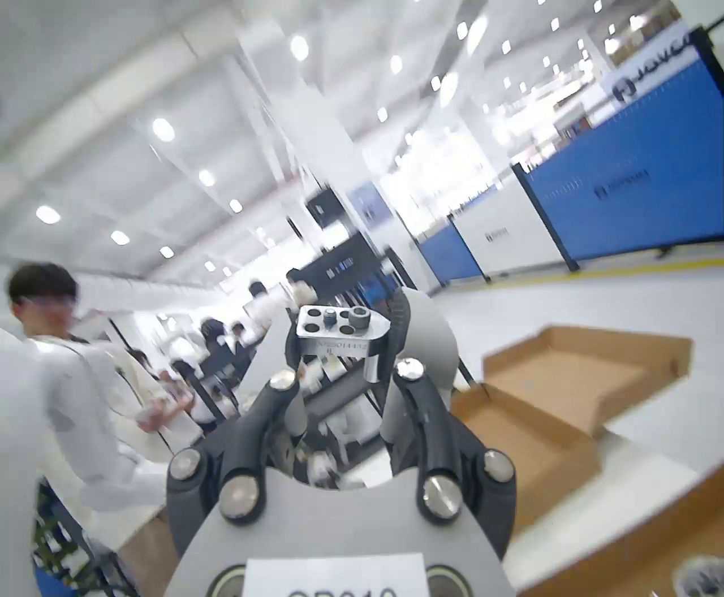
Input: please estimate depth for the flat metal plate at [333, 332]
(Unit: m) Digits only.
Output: 0.11
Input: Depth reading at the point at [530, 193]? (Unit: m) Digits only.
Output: 2.08
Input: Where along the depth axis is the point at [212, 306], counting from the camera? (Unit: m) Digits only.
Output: 5.56
